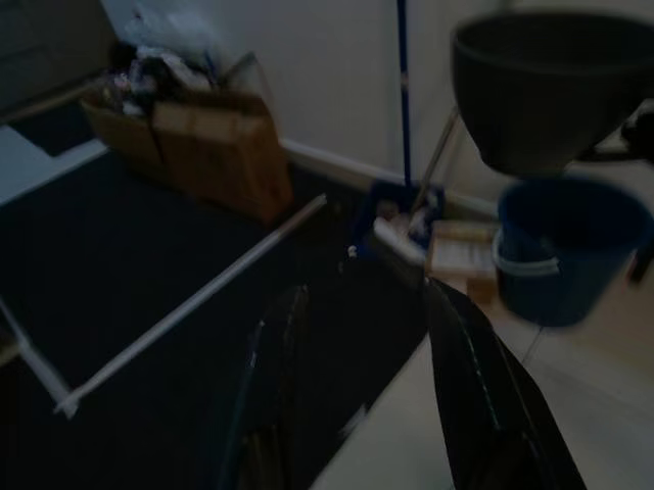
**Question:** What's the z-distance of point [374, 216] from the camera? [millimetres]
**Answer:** 1212 millimetres

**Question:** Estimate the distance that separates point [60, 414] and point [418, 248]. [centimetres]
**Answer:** 88.8 centimetres

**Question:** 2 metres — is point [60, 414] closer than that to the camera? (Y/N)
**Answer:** Y

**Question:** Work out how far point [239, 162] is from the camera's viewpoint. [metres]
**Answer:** 1.137 metres

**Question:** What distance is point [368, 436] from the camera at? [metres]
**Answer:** 0.791 metres

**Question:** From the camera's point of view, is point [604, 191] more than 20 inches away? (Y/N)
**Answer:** Y

